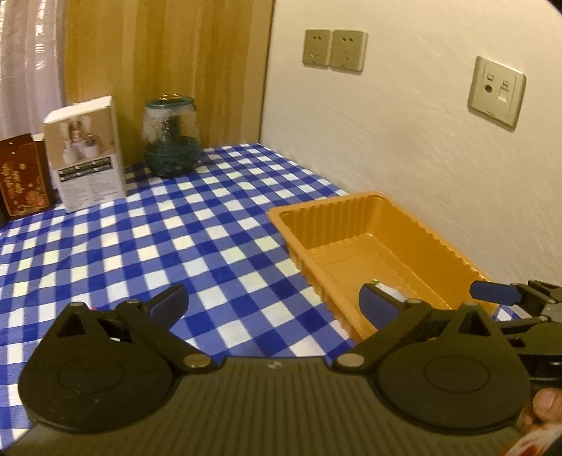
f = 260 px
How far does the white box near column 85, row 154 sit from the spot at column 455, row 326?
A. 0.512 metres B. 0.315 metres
A.
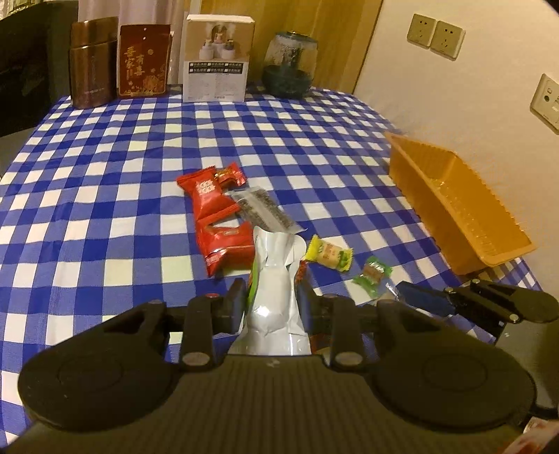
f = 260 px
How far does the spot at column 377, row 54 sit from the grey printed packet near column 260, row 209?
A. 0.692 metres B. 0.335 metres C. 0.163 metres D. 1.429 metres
A.
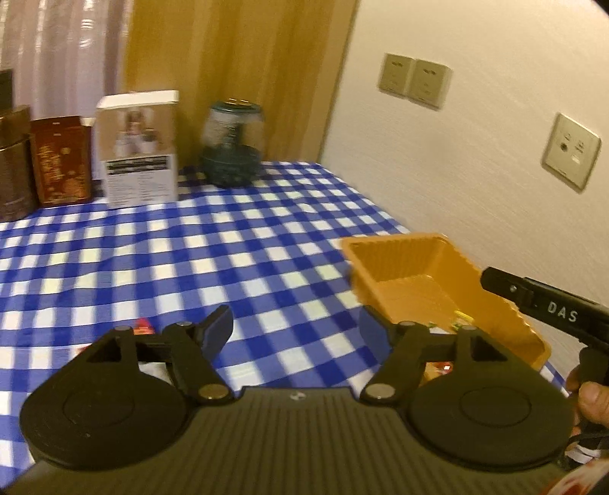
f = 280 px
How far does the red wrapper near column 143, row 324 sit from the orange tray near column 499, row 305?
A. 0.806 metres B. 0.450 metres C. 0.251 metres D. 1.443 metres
B.
